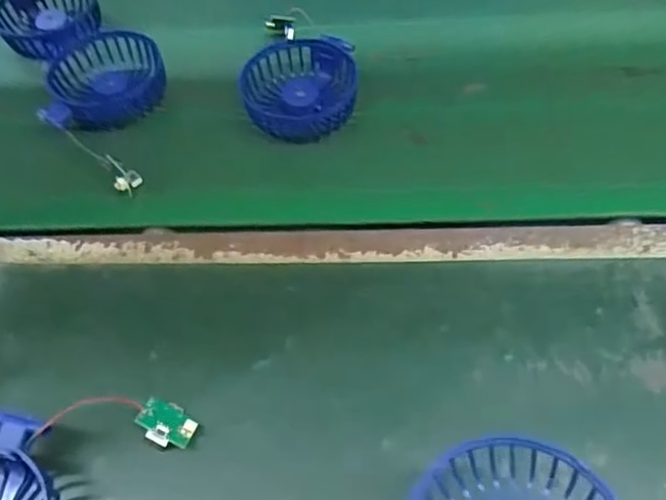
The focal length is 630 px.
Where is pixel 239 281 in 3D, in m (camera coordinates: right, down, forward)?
(-0.060, 0.020, 0.402)

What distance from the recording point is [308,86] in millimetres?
478

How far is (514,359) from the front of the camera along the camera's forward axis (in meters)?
0.361

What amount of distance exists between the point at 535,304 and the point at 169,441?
0.225 meters

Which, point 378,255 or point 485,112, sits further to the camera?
point 485,112

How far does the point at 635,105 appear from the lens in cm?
47.5

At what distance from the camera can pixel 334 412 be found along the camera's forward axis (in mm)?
352

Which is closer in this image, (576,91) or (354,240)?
(354,240)

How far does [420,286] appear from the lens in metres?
0.392

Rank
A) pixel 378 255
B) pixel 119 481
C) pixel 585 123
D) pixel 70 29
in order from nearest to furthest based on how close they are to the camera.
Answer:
pixel 119 481, pixel 378 255, pixel 585 123, pixel 70 29

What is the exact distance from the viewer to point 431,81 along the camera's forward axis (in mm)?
496

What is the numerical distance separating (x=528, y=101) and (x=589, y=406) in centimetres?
24.6

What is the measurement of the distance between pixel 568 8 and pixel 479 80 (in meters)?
0.128

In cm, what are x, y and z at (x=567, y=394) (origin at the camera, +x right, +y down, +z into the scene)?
(13.0, 8.1, 34.9)

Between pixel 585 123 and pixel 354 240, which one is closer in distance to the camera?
pixel 354 240

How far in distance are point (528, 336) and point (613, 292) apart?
6.3 centimetres

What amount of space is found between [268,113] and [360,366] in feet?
0.683

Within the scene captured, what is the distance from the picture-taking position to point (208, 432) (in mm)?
348

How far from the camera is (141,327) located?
0.390 m

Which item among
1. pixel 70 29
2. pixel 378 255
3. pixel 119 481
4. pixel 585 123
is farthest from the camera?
pixel 70 29

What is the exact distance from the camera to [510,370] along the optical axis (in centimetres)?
35.8

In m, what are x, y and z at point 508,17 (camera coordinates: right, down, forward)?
(0.148, -0.196, 0.530)

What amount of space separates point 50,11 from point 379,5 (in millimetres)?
308
